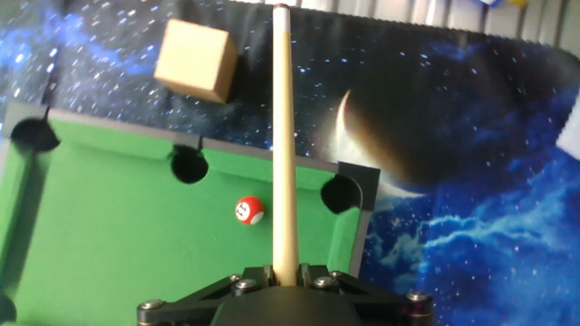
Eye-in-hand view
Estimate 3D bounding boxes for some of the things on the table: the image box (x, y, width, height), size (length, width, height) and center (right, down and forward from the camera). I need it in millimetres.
1. wooden cube block: [154, 19, 84, 84], [63, 63, 59], [-89, -96, 413] mm

